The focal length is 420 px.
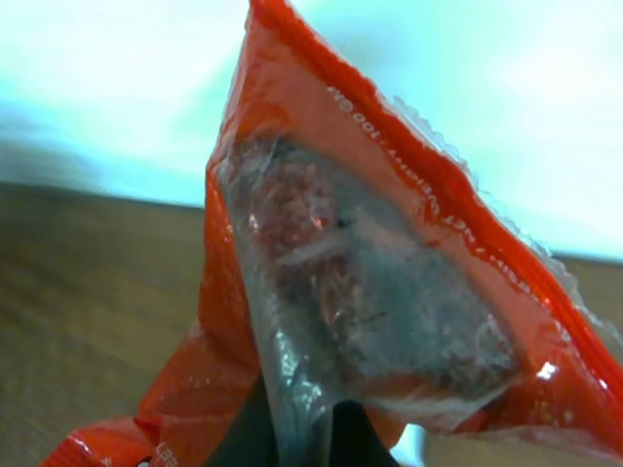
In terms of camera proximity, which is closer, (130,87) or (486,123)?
(486,123)

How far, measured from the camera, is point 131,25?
0.21 metres

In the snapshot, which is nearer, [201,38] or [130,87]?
[201,38]

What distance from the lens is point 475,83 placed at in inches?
6.78

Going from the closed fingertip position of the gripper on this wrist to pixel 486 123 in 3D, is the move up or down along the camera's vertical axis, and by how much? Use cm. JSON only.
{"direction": "up", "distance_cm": 8.4}

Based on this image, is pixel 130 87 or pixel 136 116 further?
pixel 136 116

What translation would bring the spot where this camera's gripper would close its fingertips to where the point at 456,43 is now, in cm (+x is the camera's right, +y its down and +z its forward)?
(5.7, -10.6, 6.4)

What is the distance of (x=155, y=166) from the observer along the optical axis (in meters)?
0.36

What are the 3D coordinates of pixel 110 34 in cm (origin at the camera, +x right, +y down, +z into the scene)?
(-10.8, -10.7, 22.1)

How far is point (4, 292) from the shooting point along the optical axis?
46.6cm

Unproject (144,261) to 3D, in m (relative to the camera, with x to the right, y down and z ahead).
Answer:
(-0.160, 0.027, 0.399)

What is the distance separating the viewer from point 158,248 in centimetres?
39.9

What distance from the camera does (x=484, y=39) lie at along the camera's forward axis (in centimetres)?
15.3

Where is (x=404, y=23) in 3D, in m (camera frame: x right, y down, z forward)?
(0.035, -0.079, 0.159)

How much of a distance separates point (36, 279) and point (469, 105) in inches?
18.53

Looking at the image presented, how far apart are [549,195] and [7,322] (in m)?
0.52

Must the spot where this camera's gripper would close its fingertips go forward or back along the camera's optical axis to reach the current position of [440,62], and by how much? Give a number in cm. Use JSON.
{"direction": "forward", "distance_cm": 7.5}

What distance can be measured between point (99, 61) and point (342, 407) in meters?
0.26

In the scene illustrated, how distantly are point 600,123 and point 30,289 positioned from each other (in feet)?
1.70

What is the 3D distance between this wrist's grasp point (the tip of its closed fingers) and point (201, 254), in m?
0.29

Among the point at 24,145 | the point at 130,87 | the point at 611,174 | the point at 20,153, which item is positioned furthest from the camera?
the point at 20,153

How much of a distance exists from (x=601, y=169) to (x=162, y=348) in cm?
32.0

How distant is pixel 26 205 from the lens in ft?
1.75

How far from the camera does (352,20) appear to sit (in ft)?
0.54

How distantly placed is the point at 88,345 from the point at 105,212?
5.99 inches

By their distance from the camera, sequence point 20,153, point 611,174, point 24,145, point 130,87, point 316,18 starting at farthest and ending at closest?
point 20,153, point 24,145, point 130,87, point 611,174, point 316,18

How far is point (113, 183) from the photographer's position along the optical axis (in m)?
0.45
